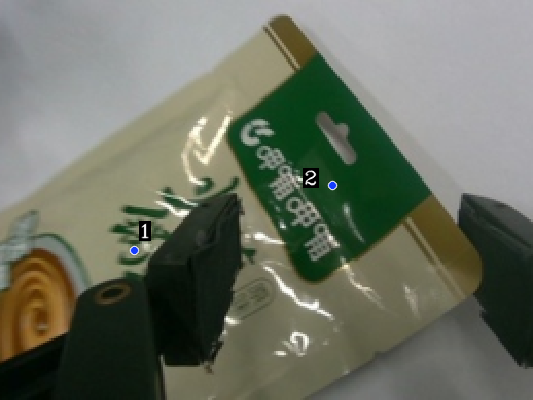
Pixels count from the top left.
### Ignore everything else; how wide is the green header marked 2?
5 cm

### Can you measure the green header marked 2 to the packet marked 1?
7 cm

